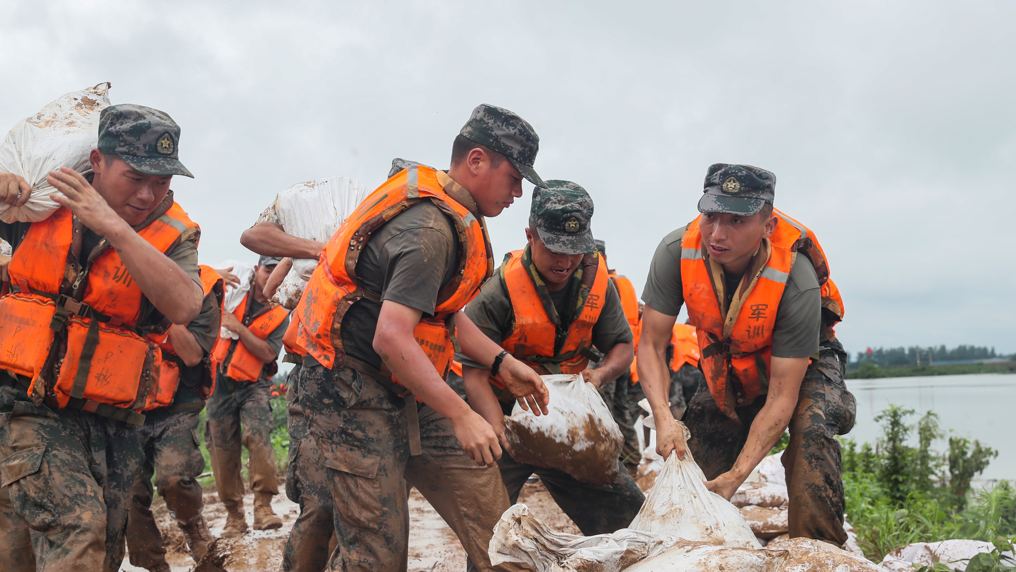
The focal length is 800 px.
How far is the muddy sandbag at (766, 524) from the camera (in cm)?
473.8
